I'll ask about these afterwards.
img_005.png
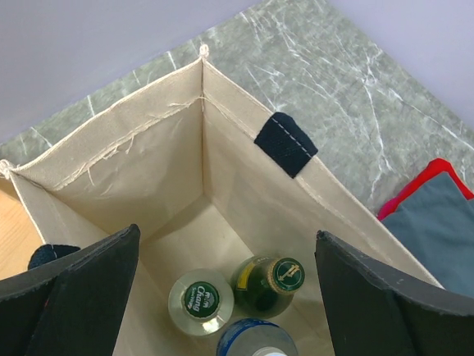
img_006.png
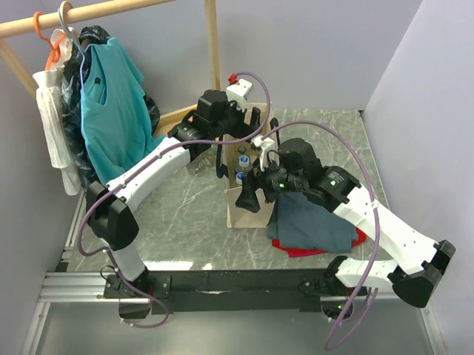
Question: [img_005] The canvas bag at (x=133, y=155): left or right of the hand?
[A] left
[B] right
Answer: A

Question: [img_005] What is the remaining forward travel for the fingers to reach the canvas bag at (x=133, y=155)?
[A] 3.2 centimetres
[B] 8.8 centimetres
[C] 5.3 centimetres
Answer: B

